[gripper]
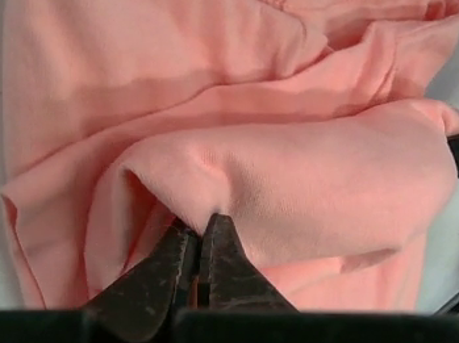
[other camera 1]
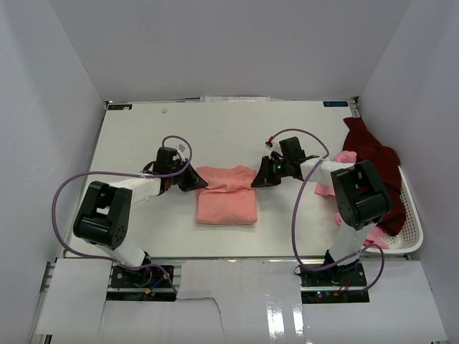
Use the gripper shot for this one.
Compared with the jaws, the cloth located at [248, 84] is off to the right.
